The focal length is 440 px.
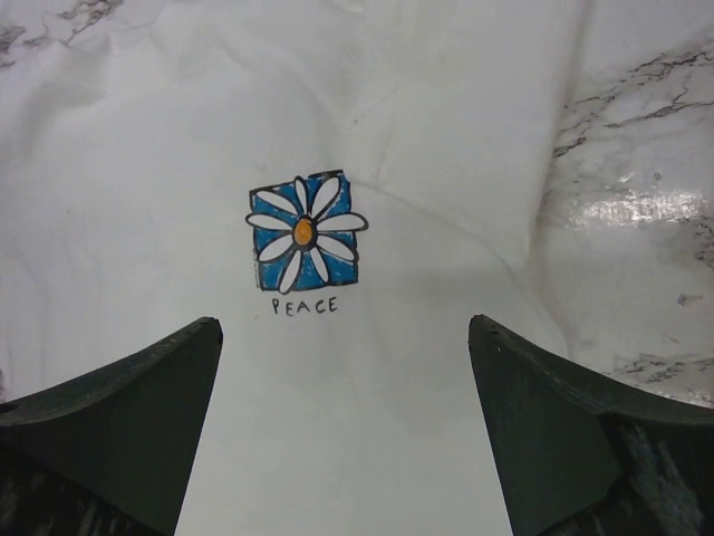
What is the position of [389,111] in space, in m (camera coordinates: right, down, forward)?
(0.017, -0.090, 0.246)

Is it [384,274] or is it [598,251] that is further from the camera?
[384,274]

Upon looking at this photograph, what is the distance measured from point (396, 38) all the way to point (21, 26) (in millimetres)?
331

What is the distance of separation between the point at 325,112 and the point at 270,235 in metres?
0.085

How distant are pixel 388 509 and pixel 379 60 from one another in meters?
0.273

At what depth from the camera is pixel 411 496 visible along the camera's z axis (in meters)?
0.270

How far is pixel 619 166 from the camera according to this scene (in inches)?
8.43

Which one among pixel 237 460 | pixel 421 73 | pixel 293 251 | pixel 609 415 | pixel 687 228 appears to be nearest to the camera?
pixel 609 415

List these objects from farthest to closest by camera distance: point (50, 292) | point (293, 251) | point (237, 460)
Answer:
point (50, 292)
point (237, 460)
point (293, 251)

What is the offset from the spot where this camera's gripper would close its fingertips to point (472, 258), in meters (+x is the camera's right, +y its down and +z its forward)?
(0.068, -0.026, 0.092)

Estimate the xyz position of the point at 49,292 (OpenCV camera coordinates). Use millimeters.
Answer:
(-266, 19, 371)

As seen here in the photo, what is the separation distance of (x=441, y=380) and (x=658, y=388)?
0.109 m

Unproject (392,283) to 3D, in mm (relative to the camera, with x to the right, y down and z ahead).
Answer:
(19, 8, 260)

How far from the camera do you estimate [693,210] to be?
0.671 ft

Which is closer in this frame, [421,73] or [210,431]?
[421,73]

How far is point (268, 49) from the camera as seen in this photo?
0.908ft

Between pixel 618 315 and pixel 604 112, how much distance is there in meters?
0.102

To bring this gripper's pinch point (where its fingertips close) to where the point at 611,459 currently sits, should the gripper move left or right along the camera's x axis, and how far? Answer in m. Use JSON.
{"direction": "right", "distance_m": 0.044}

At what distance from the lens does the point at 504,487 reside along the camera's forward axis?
0.376 feet

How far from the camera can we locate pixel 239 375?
309mm

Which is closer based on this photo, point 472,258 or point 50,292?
point 472,258

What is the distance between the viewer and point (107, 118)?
32.9 cm

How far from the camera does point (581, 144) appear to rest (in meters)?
0.219

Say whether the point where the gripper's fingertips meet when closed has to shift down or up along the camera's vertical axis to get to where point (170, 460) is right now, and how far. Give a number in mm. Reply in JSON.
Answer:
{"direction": "down", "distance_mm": 29}

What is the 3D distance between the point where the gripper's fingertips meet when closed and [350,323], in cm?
12.5

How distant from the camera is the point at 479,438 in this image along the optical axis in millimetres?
251

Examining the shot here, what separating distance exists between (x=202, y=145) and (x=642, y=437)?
0.301 m
